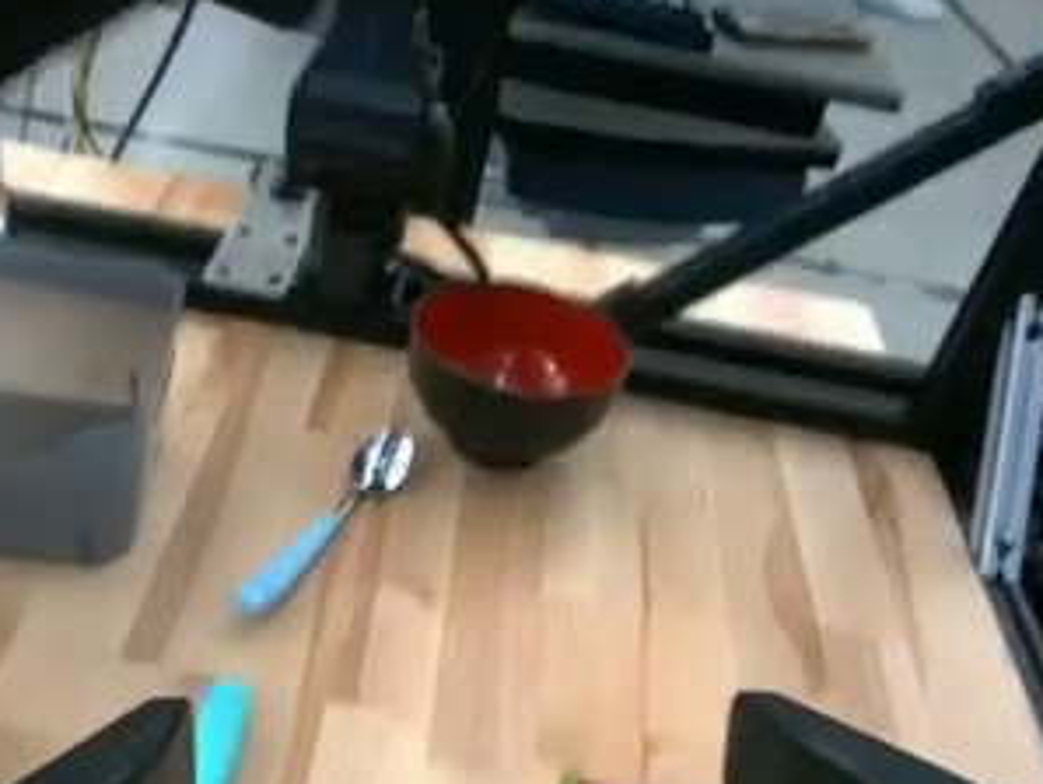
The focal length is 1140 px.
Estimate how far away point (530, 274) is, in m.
0.765
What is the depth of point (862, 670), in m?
0.522
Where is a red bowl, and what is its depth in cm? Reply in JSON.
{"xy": [519, 355], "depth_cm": 62.0}
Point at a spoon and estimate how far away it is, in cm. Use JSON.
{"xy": [379, 467], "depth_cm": 57.3}
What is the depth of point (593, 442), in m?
0.634
